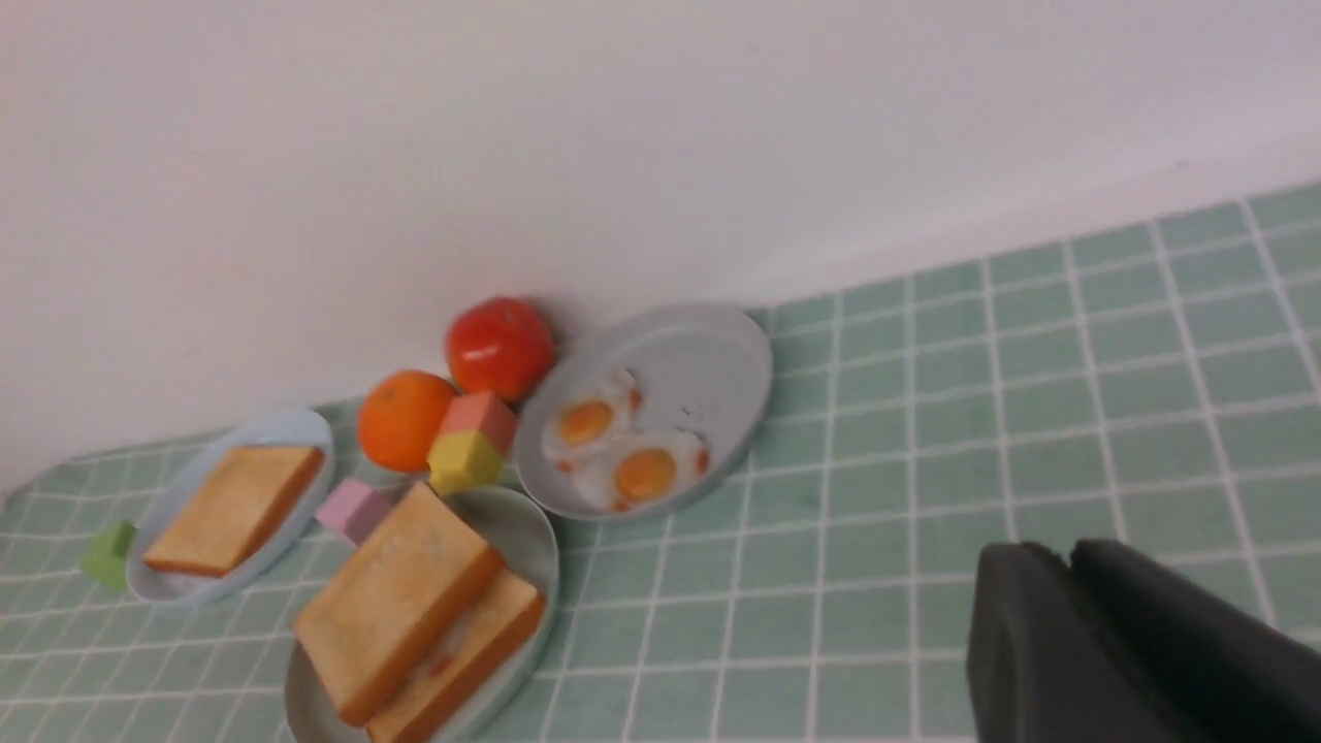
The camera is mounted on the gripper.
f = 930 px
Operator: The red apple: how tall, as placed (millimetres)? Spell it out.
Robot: Seventy-one millimetres
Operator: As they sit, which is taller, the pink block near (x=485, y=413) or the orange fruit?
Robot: The orange fruit
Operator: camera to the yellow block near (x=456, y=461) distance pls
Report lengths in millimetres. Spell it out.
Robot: Six hundred thirty-three millimetres
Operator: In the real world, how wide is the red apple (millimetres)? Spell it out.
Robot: Seventy-two millimetres
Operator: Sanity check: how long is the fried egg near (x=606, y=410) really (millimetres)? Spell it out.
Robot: Seventy-nine millimetres
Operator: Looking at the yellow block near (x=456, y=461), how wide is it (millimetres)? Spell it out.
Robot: Forty-six millimetres
